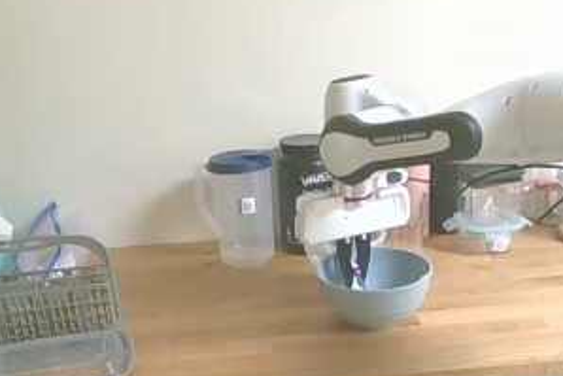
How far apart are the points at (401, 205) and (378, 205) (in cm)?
4.2
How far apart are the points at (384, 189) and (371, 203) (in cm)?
3.2
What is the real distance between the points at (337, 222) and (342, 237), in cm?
3.5
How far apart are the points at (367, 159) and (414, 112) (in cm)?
13.4
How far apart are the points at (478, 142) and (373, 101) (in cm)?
24.2
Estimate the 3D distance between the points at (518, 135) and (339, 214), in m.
0.379
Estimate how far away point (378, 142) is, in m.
0.982
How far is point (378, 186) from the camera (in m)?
1.182
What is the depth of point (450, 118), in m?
0.913
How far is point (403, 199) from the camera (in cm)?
123.6
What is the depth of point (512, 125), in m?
0.885
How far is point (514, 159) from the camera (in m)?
0.912
